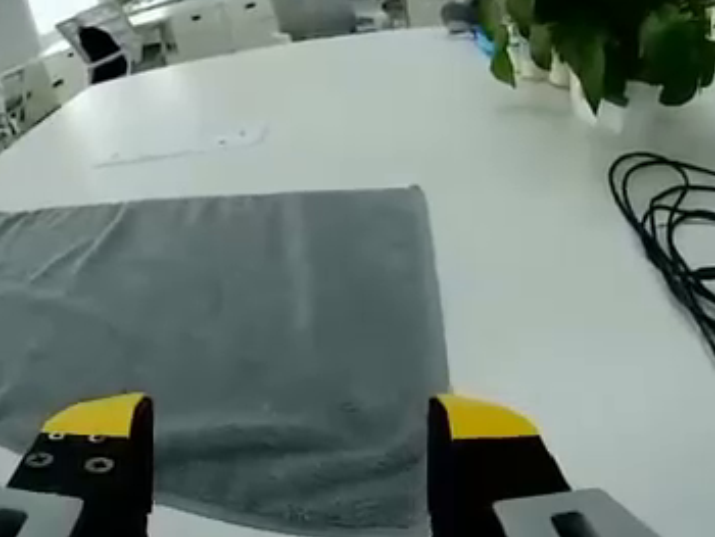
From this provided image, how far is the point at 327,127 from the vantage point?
582 mm

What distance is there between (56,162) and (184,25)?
243.6cm

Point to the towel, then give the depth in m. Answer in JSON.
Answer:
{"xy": [195, 325], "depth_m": 0.333}

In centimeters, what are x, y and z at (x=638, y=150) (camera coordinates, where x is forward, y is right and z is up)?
(45.5, 37.1, 13.2)

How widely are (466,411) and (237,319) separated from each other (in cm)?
26.4

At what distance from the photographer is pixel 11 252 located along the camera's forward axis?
0.435m

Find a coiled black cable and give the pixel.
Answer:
[707,264]

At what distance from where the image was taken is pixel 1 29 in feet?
8.815

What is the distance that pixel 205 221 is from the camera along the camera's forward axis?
44.2cm

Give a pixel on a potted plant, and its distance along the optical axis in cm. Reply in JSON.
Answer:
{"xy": [626, 9], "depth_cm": 32.5}

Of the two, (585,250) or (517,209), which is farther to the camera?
(517,209)

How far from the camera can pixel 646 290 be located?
1.007 ft

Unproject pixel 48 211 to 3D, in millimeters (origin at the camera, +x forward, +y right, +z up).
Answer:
(502, -444, 71)

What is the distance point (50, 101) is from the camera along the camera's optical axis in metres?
3.269

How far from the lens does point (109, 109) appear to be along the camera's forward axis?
833 millimetres

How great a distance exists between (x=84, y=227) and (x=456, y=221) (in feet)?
1.435

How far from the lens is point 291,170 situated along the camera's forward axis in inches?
19.81

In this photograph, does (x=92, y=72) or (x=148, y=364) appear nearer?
(x=148, y=364)

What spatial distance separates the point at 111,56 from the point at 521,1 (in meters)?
2.571

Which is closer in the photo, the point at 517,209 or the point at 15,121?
the point at 517,209
